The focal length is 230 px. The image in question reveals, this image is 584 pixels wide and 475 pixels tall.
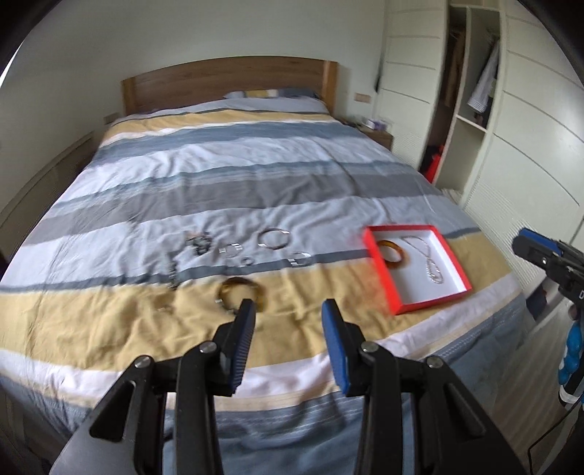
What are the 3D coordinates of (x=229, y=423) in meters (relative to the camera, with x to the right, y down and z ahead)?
(-0.076, 0.225, 0.211)

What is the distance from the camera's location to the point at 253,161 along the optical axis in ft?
2.513

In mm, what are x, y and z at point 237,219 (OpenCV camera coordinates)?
(-123, -62, 520)

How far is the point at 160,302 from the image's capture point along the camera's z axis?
337 mm

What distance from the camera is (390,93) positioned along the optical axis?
1562 mm

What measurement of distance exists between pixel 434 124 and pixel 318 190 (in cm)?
142.5

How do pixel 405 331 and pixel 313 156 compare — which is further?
pixel 313 156

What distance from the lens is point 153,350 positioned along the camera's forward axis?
0.271 meters

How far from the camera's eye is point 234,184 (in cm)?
63.8

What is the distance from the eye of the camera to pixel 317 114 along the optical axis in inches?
55.69

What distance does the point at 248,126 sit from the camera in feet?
3.759

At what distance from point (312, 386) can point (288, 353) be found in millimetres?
62

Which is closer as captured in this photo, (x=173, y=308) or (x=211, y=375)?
(x=211, y=375)

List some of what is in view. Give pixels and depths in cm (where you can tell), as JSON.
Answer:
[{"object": "silver chain", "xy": [431, 263]}, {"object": "amber bangle", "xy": [391, 252]}, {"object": "silver bangle", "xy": [275, 239]}, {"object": "red box", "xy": [419, 286], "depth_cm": 41.2}, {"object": "brown bangle", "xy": [239, 292]}]

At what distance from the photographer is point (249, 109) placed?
1.343 m

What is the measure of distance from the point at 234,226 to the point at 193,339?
0.277 meters

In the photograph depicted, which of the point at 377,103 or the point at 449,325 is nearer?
the point at 449,325

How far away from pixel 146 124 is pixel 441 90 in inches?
82.09
